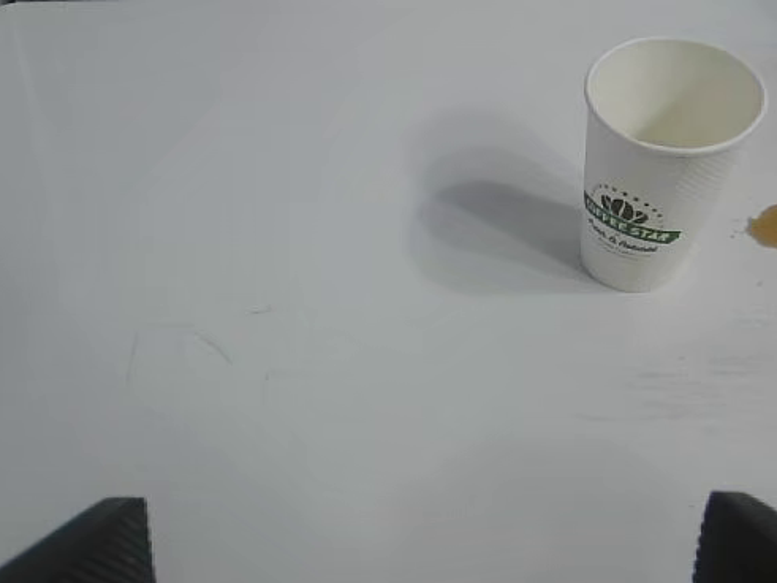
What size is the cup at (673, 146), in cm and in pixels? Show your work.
Physical size ≈ 12.7 cm
Opposite edges: (670, 277), (677, 40)
Size in the image = √((677 - 670)² + (277 - 40)²) = 237 px
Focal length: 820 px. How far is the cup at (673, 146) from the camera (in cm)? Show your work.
Depth = focal length × physical size / size in the image = 820 × 12.7 / 237 = 43.9 cm
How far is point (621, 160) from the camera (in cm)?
38.8
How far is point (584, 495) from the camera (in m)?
0.409
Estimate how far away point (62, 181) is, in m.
0.546
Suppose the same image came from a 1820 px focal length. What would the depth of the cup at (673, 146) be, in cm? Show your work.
Depth = focal length × physical size / size in the image = 1820 × 12.7 / 237 = 97.5 cm
